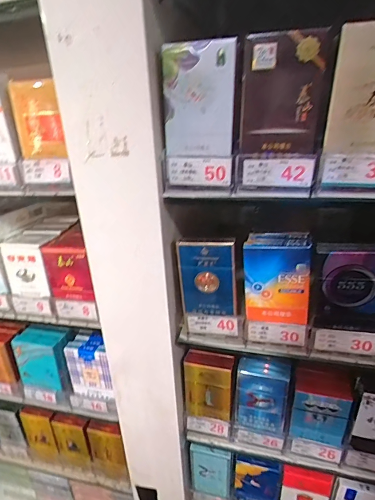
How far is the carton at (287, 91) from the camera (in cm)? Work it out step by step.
Edge pixels: (288, 30), (288, 153)
Actual span ≈ 9.2 cm
Span in pixels = 153 - 30 = 123 px
Focal length ≈ 350 px
Depth = focal length × actual span / span in pixels = 350 × 9.2 / 123 = 26.2 cm
